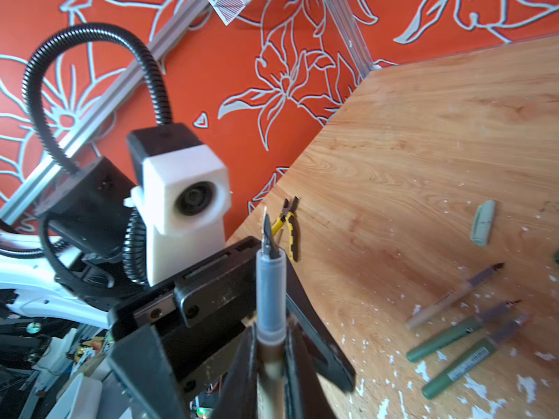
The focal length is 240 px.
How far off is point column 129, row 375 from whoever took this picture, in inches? Roughly 4.2 inches
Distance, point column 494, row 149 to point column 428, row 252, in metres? Roughly 0.176 metres
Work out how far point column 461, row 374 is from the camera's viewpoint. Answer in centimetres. Roughly 23.7 centimetres
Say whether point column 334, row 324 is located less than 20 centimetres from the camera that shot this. No
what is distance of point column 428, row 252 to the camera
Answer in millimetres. Roughly 326 millimetres
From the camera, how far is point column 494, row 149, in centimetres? Roughly 34.8 centimetres
